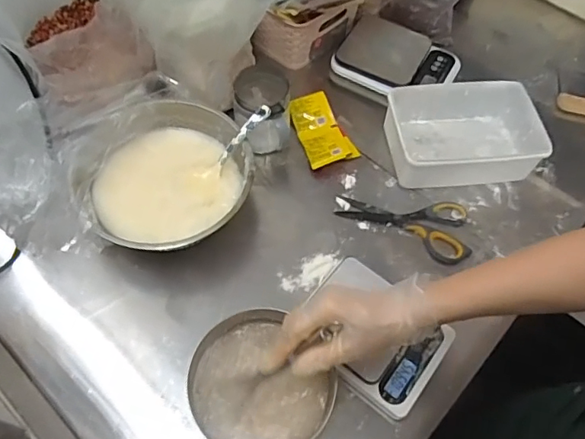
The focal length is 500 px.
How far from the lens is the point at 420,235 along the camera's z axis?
722 mm

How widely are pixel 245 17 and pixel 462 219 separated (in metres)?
0.427

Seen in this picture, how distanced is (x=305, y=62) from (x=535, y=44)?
0.453 metres

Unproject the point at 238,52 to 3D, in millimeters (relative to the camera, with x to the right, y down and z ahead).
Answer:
(-81, -253, 764)

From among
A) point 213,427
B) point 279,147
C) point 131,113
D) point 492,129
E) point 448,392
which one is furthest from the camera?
point 492,129

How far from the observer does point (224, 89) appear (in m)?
0.788

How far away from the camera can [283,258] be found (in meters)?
0.697

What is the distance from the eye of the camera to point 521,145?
80.7 centimetres

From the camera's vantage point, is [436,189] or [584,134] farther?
[584,134]

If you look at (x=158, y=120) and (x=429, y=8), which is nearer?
(x=158, y=120)

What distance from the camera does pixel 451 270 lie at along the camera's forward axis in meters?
0.696

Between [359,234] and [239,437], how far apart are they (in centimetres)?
31.6

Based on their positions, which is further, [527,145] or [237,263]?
[527,145]

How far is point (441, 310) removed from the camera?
1.530 feet

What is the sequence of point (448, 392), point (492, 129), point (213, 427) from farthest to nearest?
1. point (492, 129)
2. point (448, 392)
3. point (213, 427)

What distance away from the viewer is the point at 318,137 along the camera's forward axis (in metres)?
0.794

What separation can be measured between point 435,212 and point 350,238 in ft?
0.439

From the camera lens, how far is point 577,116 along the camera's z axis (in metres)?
0.859

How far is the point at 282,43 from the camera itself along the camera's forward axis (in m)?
0.849

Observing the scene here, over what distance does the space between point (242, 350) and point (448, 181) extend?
0.404m

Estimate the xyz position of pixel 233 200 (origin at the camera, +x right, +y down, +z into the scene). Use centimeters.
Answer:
(-8.1, -2.6, 69.3)

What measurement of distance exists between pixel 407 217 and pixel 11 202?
20.68 inches

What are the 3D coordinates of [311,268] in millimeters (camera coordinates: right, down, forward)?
(25, 67, 686)
